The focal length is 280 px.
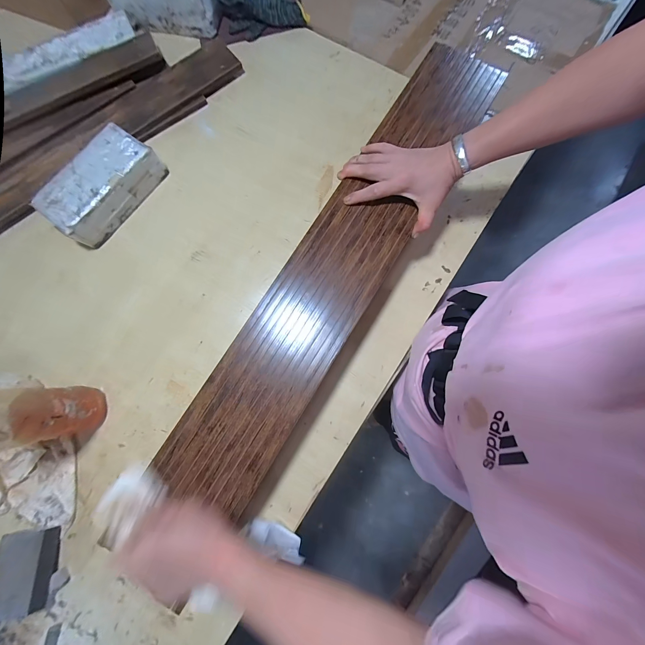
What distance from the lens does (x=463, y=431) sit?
0.796 feet

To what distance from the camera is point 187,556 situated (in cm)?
28.9

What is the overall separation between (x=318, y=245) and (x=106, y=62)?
582 millimetres

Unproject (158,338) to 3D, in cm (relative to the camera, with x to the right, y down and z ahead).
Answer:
(-28.4, 2.7, 47.9)

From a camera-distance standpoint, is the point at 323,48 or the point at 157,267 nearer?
the point at 157,267

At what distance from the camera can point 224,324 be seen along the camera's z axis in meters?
0.479

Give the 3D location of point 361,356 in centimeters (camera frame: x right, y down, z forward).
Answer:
(6.5, 5.7, 45.5)

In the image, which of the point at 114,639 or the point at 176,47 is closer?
the point at 114,639

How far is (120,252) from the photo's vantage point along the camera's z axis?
0.506 metres

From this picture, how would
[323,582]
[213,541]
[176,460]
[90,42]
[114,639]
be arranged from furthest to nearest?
[90,42]
[114,639]
[176,460]
[213,541]
[323,582]

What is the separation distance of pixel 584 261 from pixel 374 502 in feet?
4.108

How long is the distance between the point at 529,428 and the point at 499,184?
496mm

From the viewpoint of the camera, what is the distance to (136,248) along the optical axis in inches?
19.83

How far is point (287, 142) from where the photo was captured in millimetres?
566

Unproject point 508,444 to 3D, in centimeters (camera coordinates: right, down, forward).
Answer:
(12.7, 8.3, 18.8)

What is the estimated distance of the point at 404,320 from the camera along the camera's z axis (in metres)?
0.468

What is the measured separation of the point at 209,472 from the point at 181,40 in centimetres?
85.7

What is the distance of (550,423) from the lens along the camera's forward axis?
0.555ft

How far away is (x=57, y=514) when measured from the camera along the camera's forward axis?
0.429m

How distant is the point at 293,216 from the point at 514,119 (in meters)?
0.337

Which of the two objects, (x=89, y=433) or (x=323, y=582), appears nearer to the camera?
(x=323, y=582)

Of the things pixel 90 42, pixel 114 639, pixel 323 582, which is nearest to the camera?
pixel 323 582

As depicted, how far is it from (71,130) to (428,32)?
0.766 m
